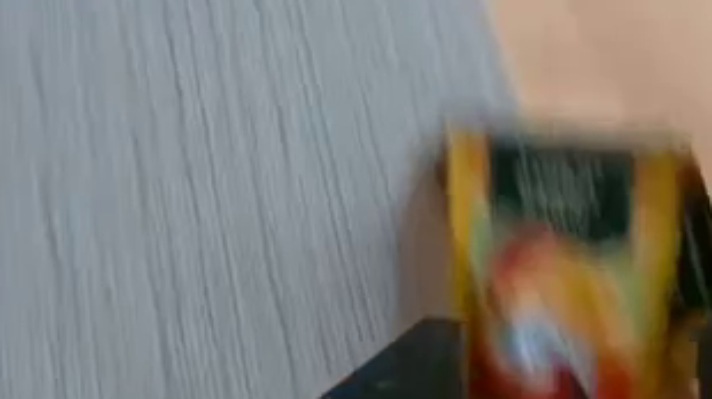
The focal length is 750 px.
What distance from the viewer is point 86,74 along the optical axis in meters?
0.27

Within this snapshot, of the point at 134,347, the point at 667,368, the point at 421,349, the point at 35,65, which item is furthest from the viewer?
the point at 35,65

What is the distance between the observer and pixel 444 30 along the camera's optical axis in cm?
29.8

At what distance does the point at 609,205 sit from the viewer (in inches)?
7.08

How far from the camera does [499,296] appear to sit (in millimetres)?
191

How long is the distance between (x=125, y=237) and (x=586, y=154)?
147 millimetres

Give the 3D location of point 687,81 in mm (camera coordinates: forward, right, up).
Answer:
(300, 142, 51)

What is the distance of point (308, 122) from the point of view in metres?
0.28

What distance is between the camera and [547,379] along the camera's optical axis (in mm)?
184

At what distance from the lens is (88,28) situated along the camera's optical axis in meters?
0.28

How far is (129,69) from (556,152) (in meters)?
0.16

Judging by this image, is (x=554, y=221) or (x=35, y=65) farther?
(x=35, y=65)

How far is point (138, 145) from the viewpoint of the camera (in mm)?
265

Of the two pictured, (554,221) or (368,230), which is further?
(368,230)

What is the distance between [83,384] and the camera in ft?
0.76

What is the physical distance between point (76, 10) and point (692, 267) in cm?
22.6

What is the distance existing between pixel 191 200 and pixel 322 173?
43 mm

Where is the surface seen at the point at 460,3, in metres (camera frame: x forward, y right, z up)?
(0.304, 0.043, 0.081)

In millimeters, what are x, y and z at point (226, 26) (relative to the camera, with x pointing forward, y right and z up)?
(288, -46, 64)

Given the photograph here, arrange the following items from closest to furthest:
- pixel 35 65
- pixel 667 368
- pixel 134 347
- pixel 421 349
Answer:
pixel 421 349 < pixel 667 368 < pixel 134 347 < pixel 35 65

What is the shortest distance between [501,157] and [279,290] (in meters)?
0.09

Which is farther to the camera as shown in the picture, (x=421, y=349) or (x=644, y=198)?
(x=644, y=198)

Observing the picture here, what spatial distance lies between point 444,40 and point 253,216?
10.4 cm
